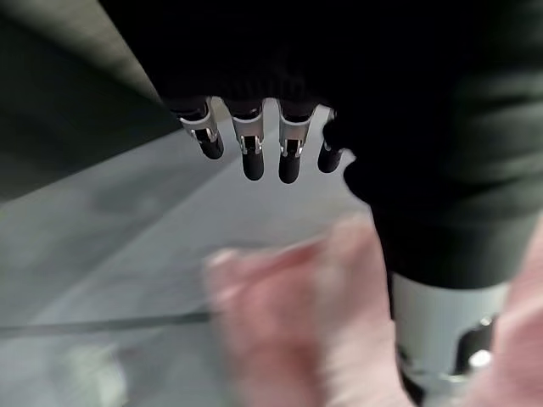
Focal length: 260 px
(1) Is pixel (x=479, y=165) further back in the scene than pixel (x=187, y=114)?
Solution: no
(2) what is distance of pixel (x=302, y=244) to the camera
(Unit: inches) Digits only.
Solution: 11.3
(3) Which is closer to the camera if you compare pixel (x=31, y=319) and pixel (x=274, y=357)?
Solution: pixel (x=274, y=357)
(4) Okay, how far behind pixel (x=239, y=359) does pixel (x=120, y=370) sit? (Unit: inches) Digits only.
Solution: 2.7
